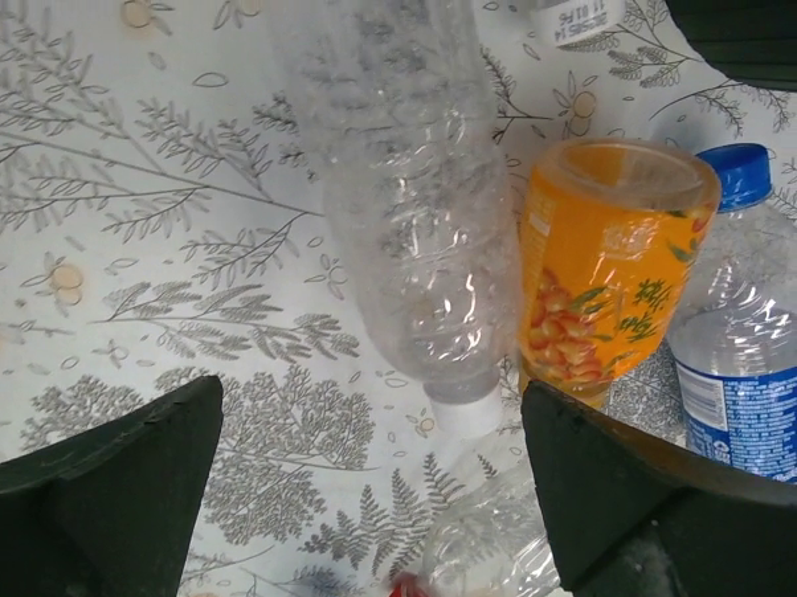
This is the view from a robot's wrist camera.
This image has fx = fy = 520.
<question>Going by the image alone, is the orange bottle near (618, 212) on the right or the left of the blue cap near (742, 164)?</question>
<answer>left</answer>
<question>Would 0.067 m of travel straight ahead put the fingertips further forward than the blue cap near (742, 164)?</question>
<answer>nope</answer>
